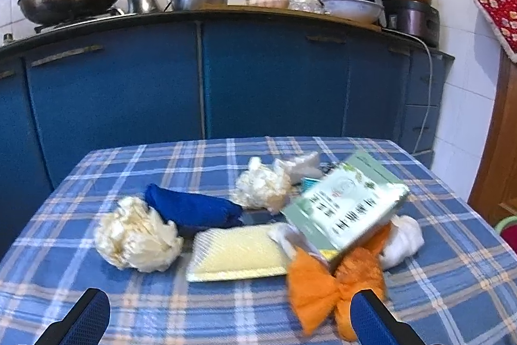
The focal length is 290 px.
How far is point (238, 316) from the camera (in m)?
0.190
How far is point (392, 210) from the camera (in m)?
0.187
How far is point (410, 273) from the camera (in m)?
0.209
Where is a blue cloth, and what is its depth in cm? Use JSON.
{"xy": [193, 211], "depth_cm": 23.5}
